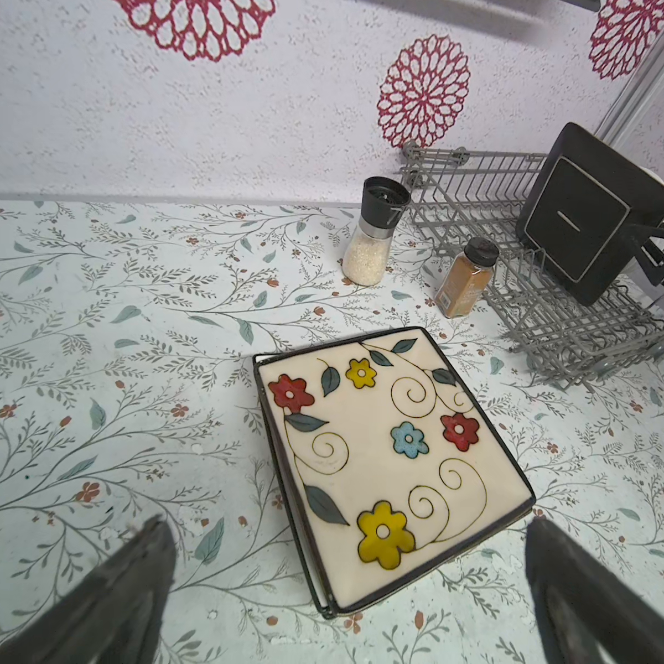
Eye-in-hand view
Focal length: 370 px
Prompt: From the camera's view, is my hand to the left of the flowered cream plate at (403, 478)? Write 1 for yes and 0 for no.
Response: 1

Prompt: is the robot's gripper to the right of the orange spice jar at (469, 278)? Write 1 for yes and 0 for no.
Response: 0

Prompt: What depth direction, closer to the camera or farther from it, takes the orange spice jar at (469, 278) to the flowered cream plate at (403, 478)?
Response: closer

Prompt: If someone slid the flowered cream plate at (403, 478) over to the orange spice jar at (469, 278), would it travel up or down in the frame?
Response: up

